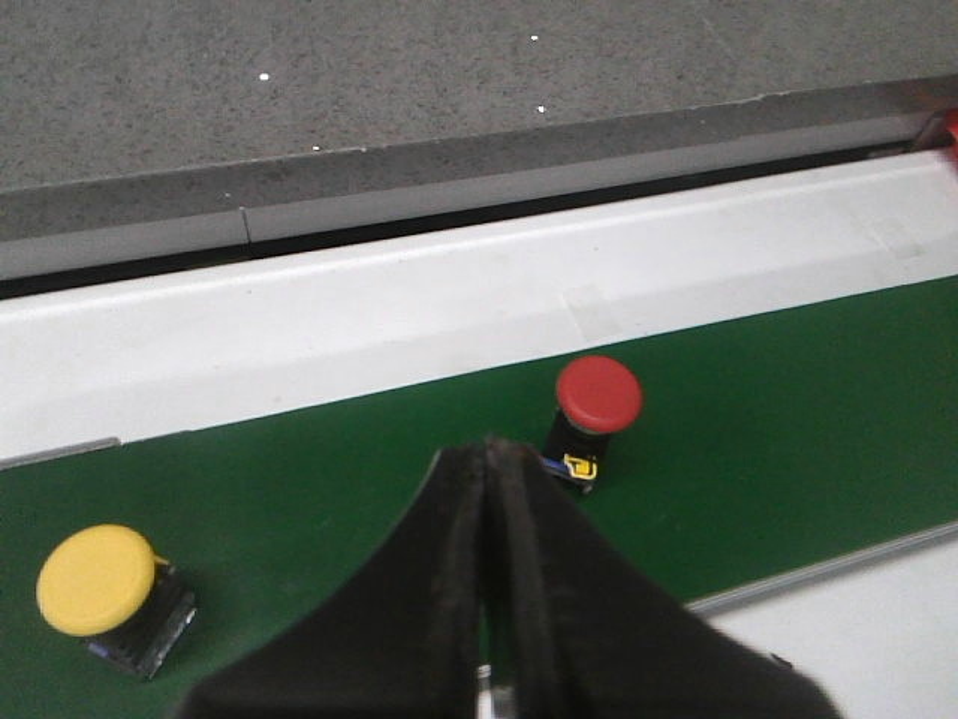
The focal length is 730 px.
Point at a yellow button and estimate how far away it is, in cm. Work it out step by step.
Position in the image: (95, 580)
Endpoints: (60, 544), (131, 615)
Size in pixels = √((131 - 60)² + (615 - 544)²) = 100 px
True size ≈ 3.6 cm
Depth = focal length · true size / size in pixels = 730 · 3.6 / 100 = 26.3 cm
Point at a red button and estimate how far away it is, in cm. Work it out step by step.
Position in the image: (600, 396)
Endpoints: (560, 375), (638, 414)
Size in pixels = √((638 - 560)² + (414 - 375)²) = 87 px
True size ≈ 3.9 cm
Depth = focal length · true size / size in pixels = 730 · 3.9 / 87 = 32.7 cm
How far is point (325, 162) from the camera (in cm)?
47.2
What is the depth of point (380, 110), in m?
0.496
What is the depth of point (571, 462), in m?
0.366
